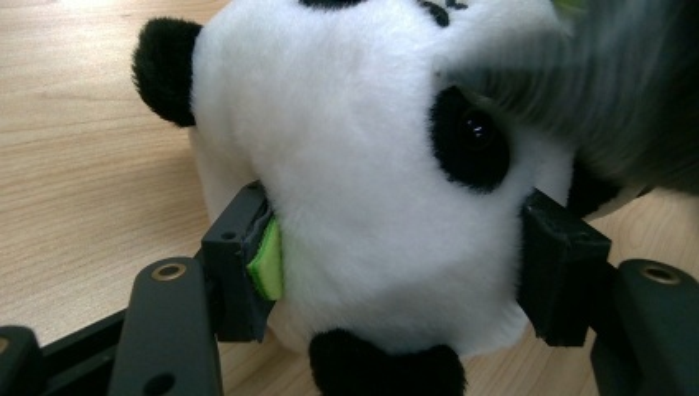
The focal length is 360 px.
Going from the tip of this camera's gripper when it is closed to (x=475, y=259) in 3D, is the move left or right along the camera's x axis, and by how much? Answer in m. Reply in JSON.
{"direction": "right", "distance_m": 0.021}

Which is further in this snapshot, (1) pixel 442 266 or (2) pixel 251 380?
(2) pixel 251 380

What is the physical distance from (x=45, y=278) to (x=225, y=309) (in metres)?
0.078

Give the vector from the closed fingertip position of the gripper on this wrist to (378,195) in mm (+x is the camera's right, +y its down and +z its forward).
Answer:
(-3, -7, -27)

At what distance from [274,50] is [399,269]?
6.3 cm

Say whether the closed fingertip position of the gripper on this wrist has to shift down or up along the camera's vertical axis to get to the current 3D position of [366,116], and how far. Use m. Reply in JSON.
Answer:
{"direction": "up", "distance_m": 0.025}

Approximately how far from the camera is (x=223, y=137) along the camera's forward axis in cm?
10.3

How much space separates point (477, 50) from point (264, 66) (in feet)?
0.174

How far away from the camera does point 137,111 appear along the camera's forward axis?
15.5cm

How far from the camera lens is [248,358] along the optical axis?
0.399ft

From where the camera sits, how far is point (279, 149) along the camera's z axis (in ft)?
0.311

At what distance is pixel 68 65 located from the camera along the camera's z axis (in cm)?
15.3

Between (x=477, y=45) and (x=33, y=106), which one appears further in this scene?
(x=33, y=106)

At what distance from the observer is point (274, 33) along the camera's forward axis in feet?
0.302

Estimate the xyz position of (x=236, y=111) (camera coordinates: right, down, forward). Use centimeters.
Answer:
(-3.2, -2.4, 10.2)

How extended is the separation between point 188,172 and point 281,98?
0.254 feet

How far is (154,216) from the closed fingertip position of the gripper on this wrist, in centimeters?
8.7

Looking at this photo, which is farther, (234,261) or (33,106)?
(33,106)

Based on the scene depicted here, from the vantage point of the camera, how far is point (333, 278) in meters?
0.078

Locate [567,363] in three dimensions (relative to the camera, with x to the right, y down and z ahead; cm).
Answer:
(10.8, 8.2, 17.4)

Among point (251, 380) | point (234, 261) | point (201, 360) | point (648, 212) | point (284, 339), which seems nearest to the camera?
point (201, 360)

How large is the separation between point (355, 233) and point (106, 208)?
9.8 centimetres

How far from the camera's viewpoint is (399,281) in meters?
0.077

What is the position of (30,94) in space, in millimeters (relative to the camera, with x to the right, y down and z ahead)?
(-126, -40, 140)

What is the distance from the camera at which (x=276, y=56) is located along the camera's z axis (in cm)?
9.2

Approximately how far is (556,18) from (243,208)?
0.081 metres

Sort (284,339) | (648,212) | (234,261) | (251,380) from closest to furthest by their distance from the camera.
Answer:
(234,261) → (284,339) → (251,380) → (648,212)
